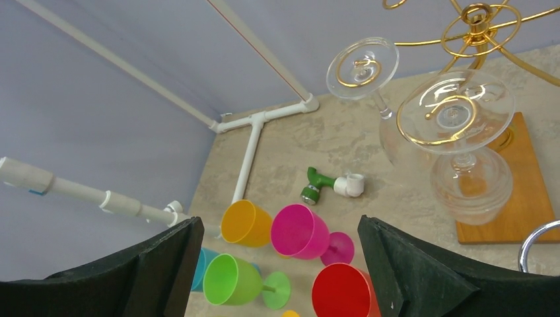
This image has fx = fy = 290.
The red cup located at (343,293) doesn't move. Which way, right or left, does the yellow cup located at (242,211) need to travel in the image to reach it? Right
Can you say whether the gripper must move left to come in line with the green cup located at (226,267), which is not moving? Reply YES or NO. YES
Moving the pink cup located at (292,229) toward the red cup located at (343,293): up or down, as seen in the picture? Down
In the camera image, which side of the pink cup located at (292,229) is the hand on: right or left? Left
